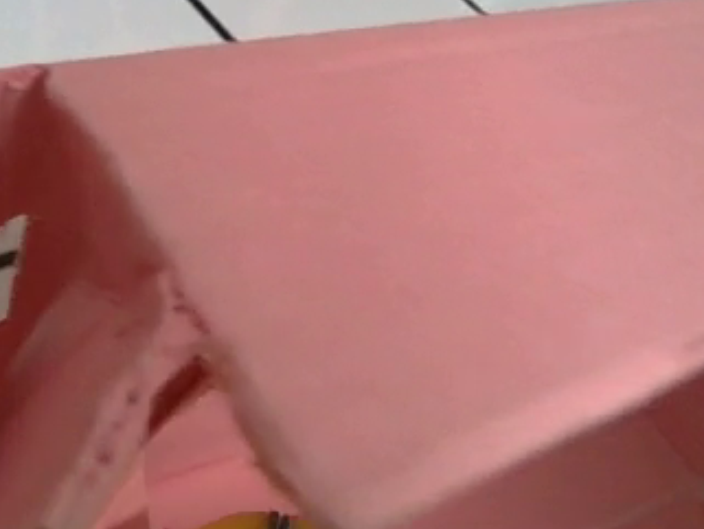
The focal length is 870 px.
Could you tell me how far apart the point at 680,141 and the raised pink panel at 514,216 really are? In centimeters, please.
2.4 cm.
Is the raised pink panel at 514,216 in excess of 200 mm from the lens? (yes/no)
No.
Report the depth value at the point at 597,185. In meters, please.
0.077 m.
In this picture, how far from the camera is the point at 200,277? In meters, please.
0.059 m.
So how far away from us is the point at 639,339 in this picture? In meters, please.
0.065 m.
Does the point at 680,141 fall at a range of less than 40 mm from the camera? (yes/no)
No.
